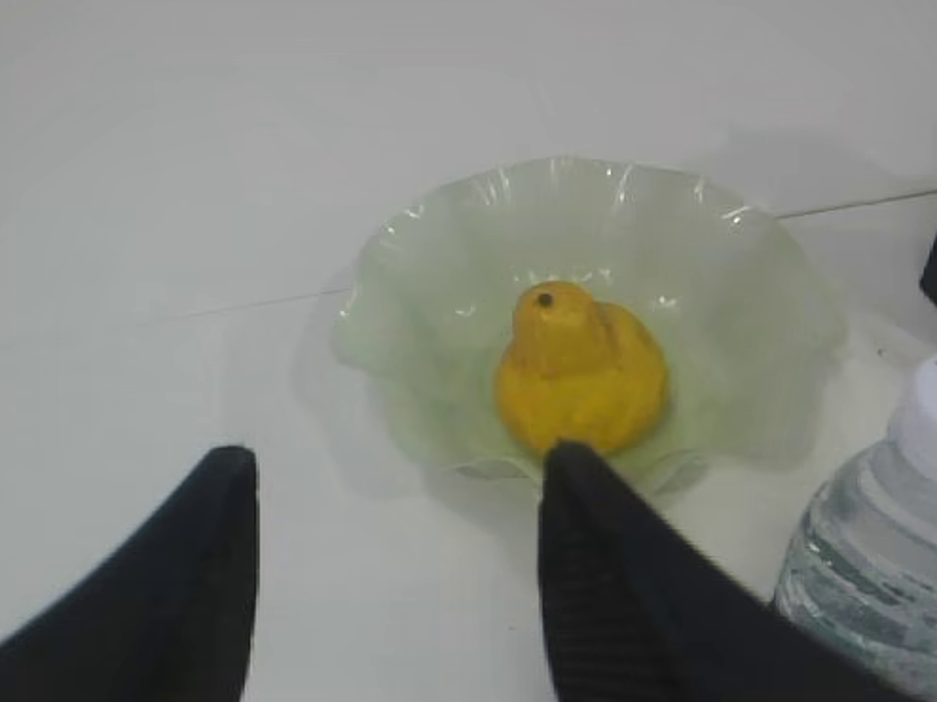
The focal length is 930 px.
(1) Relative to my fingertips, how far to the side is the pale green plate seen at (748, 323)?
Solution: 168 millimeters right.
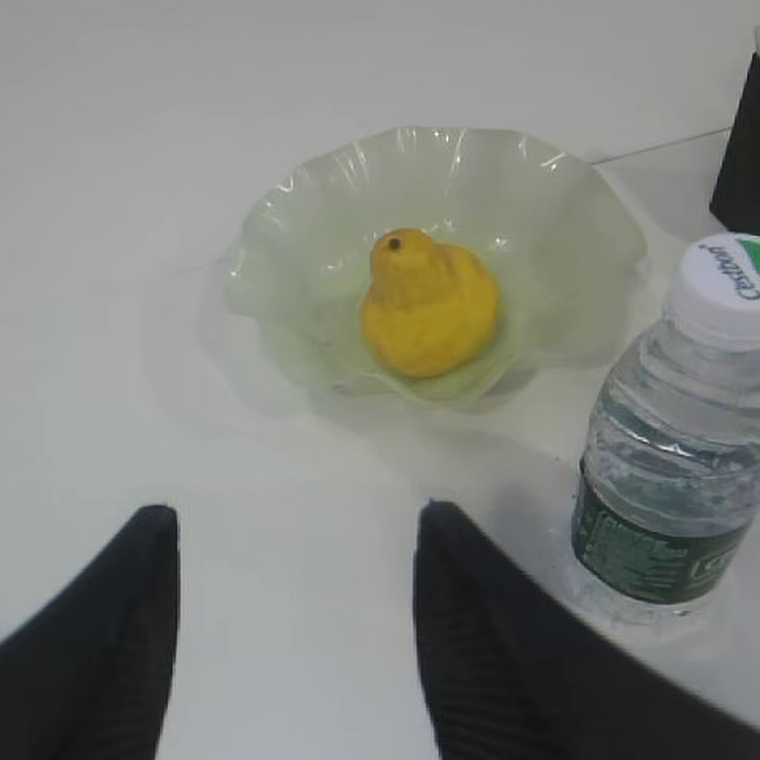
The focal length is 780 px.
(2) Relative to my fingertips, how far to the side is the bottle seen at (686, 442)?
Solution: 124 millimeters right.
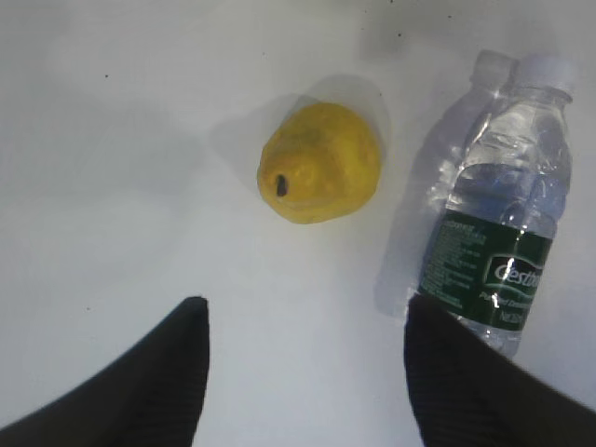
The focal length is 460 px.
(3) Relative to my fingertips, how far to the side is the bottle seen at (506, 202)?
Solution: 108 millimeters right.
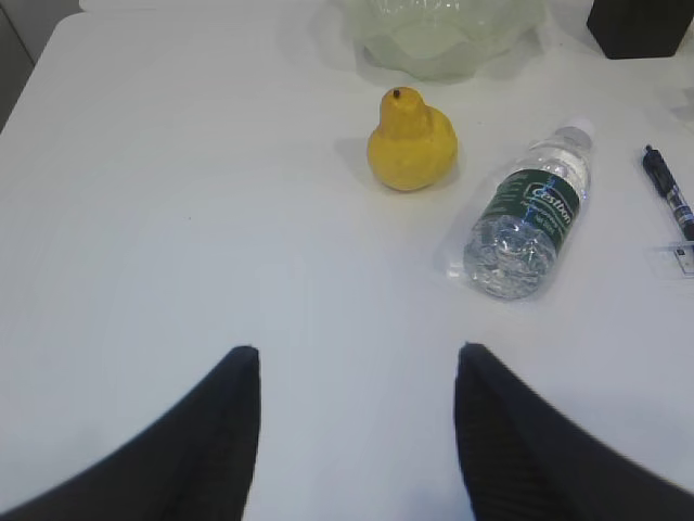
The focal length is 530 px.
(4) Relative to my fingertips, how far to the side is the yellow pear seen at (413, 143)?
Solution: 48 millimeters right.
